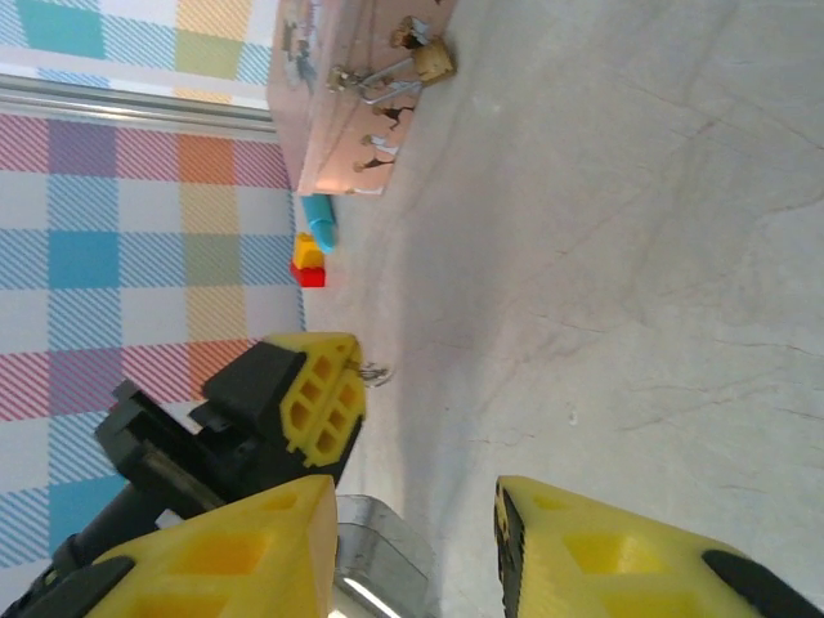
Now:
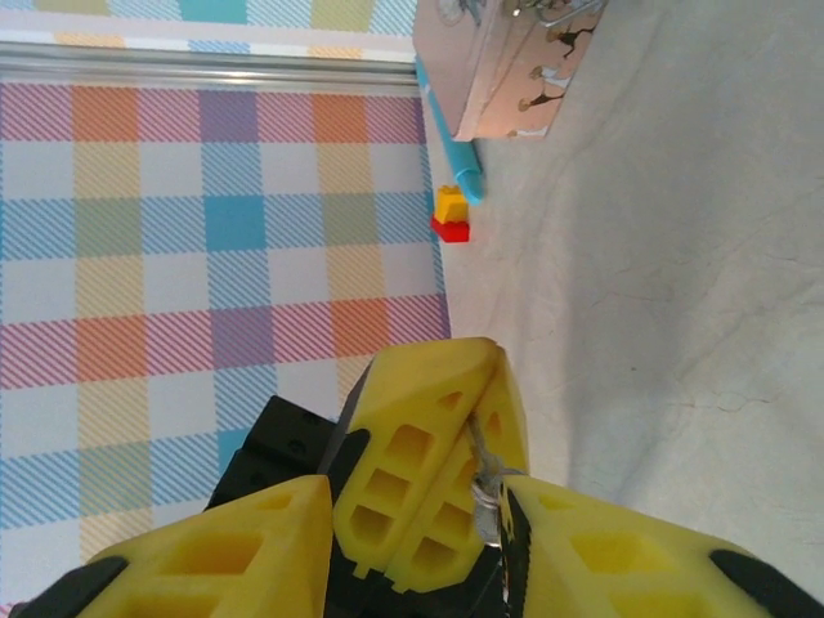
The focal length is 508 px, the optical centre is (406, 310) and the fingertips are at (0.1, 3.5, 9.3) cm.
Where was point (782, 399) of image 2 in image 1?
[542, 434]
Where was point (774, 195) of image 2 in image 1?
[532, 262]
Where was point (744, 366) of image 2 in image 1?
[518, 406]
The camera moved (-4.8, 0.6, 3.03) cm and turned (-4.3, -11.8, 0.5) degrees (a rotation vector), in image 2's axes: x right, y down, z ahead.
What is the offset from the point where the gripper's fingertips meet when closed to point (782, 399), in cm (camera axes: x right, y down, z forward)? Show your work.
Match in image 1: (542, 434)
Lens distortion: small
Without the rotation = (542, 434) rotated by (4.3, 11.8, -0.5) degrees = (660, 401)
Parallax in x = 660 − 782 = -122 px
Pixels from centre = 660 − 406 = 254 px
Depth = (focal length × move right − pixels from centre × move ahead) / parallax = (508 × (-4.8) − 254 × 3.03) / (-122) = (-2438.4 − 769.62) / (-122) = -3208.02 / (-122) = 26.3 cm
Right of the camera ≈ 19.8 cm
Down from the camera ≈ 4.7 cm
From the fingertips = (right, down, depth) − fingertips = (19.8, 4.7, 26.3) − (0.1, 3.5, 9.3) = (19.7, 1.2, 17.0) cm
Would the fingertips close on that exact spot? no
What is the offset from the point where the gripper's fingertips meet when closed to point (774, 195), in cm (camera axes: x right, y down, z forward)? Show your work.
Match in image 1: (532, 262)
Lens distortion: small
Without the rotation = (532, 262) rotated by (4.3, 11.8, -0.5) degrees = (652, 216)
Parallax in x = 652 − 774 = -122 px
Pixels from centre = 652 − 406 = 246 px
Depth = (focal length × move right − pixels from centre × move ahead) / parallax = (508 × (-4.8) − 246 × 3.03) / (-122) = (-2438.4 − 745.38) / (-122) = -3183.78 / (-122) = 26.1 cm
Right of the camera ≈ 19.2 cm
Down from the camera ≈ -6.0 cm
From the fingertips = (right, down, depth) − fingertips = (19.2, -6.0, 26.1) − (0.1, 3.5, 9.3) = (19.1, -9.5, 16.8) cm
Would the fingertips close on that exact spot? no
